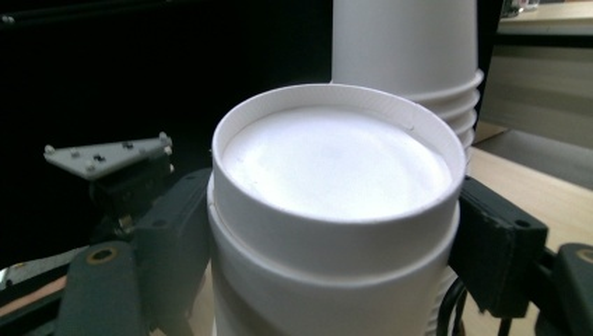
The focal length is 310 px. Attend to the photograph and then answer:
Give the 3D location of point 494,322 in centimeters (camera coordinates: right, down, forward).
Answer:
(18.9, 14.8, 28.8)

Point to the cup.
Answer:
(336, 210)

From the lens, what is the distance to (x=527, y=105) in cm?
138.3

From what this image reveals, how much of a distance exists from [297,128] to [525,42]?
48.46 inches

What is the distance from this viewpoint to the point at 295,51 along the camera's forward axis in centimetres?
128.1

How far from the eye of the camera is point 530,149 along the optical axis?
174.9 centimetres

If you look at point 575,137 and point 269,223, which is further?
point 575,137

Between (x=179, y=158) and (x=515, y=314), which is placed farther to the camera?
(x=179, y=158)

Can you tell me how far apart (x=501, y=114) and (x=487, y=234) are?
1.748 m

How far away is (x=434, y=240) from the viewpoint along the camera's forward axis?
6.7 centimetres

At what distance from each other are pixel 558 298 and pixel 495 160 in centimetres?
55.2

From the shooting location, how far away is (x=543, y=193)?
0.435m

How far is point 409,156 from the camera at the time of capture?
8.1 centimetres

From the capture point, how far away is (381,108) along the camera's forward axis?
96 mm

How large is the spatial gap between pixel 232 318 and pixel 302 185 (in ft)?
0.128

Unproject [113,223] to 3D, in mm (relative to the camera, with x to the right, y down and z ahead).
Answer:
(-136, 41, 225)

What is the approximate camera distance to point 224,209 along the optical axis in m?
0.069

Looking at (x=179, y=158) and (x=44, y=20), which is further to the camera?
(x=179, y=158)
